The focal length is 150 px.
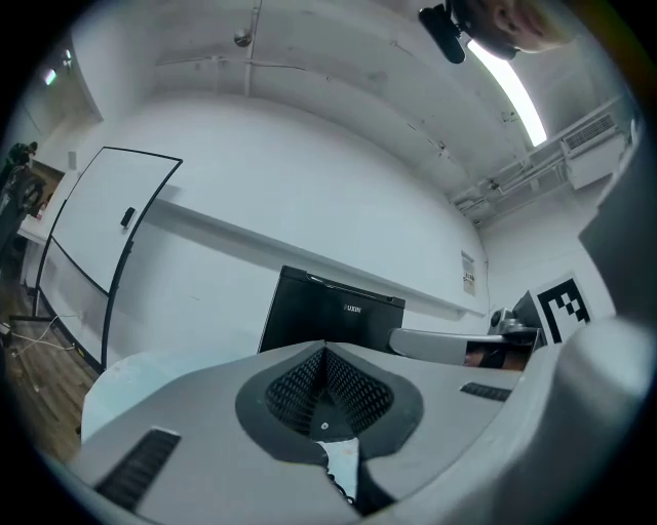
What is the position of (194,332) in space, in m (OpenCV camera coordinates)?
(-0.789, 0.413, 0.701)

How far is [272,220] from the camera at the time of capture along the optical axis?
0.88 metres

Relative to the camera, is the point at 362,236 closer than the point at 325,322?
No

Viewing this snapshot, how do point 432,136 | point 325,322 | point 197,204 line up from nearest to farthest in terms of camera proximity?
point 325,322, point 197,204, point 432,136

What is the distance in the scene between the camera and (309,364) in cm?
8.6

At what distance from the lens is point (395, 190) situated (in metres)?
1.36

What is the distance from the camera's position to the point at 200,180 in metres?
0.77

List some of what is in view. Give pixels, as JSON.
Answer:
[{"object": "whiteboard", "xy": [104, 242]}]

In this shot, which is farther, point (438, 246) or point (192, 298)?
point (438, 246)

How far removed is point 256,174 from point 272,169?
12.4 cm

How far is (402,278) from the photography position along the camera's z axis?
113.5 cm

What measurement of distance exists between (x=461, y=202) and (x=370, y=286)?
81.35 inches

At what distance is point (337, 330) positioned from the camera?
0.37 metres

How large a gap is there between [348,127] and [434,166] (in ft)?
3.67

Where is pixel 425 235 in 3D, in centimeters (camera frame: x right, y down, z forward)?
(96.5, -27.7, 136.8)

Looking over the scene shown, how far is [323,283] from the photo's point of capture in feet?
1.27

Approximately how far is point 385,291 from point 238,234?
3.798 ft

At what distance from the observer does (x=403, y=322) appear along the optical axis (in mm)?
1205
